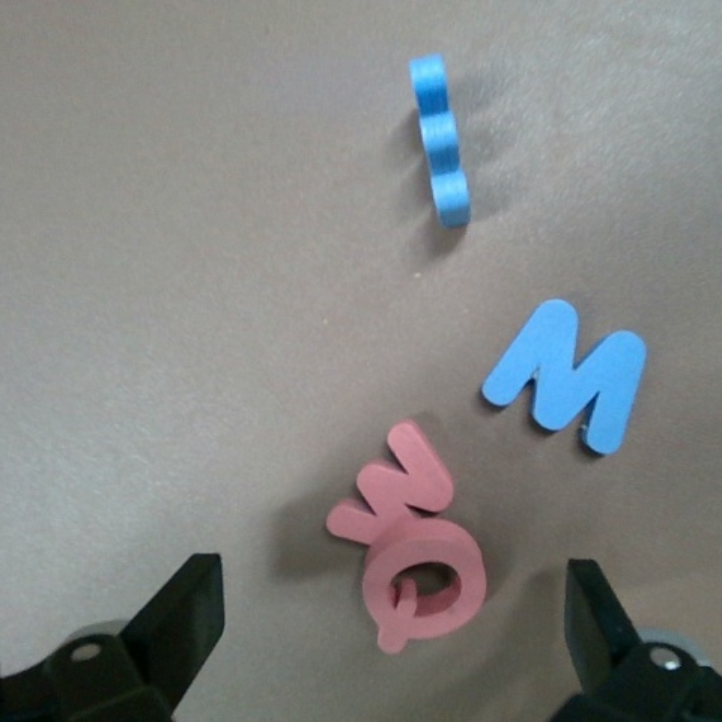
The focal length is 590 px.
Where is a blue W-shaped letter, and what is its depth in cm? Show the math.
Position in the image: (602, 382)
Endpoints: (511, 344), (631, 400)
Size in the image = sqrt((631 - 511)^2 + (400 - 344)^2) = 132 px
Actual size: about 3.4 cm
Depth = focal length * actual size / size in the image = 590 * 3.4 / 132 = 15.2 cm
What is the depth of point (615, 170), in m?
0.15
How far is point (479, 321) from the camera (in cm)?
15.7
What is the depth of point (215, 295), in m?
0.16
